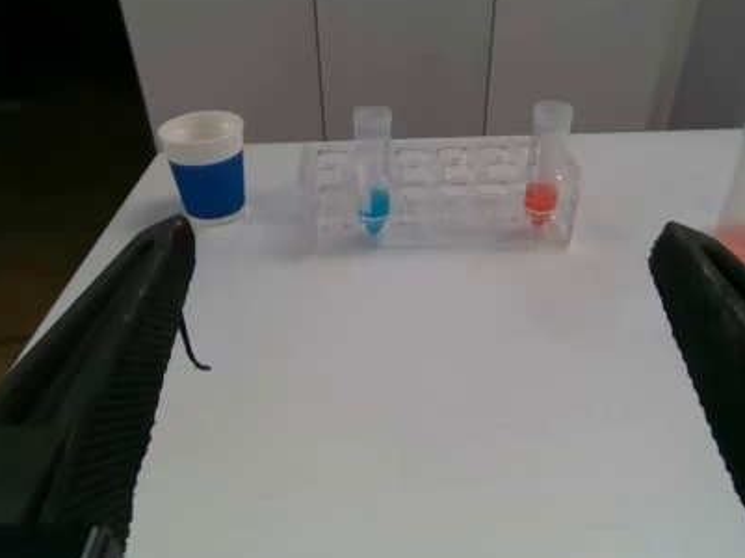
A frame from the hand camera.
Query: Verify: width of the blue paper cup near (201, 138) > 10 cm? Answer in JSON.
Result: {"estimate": false}
